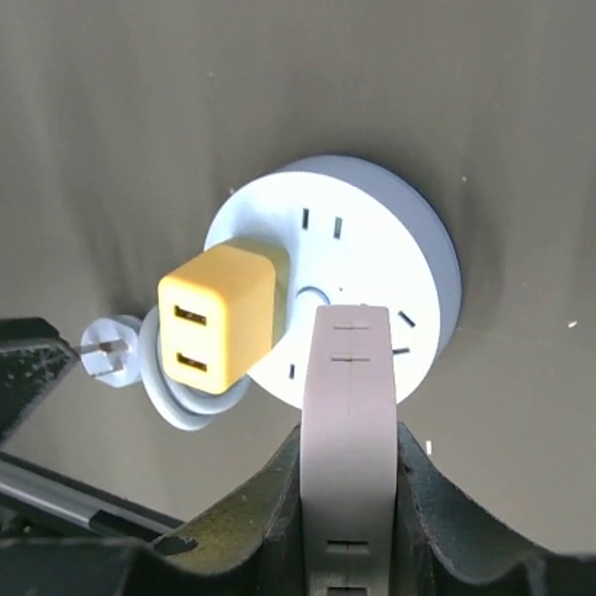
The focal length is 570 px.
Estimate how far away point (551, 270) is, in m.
0.204
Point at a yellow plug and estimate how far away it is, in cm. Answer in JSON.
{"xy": [223, 302], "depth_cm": 17.5}
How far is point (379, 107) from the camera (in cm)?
20.0
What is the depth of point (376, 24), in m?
0.188
